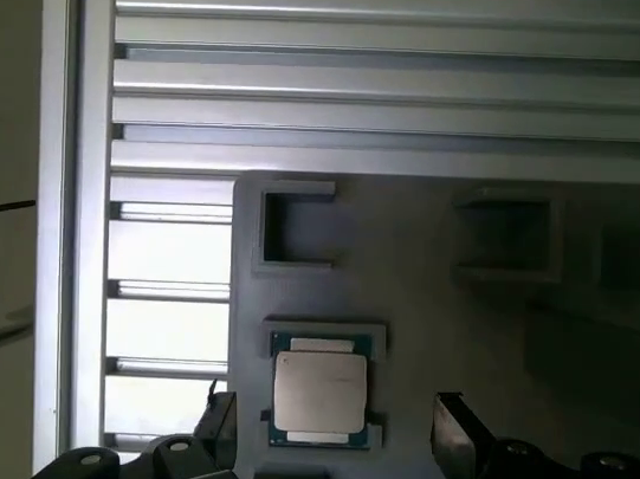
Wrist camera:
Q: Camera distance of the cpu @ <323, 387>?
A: About 0.212 metres.
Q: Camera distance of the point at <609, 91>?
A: About 0.239 metres.
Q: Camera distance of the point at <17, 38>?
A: About 1.042 metres.
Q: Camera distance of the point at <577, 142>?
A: About 0.240 metres.
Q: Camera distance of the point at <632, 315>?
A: About 0.233 metres.
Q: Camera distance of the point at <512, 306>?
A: About 0.230 metres.
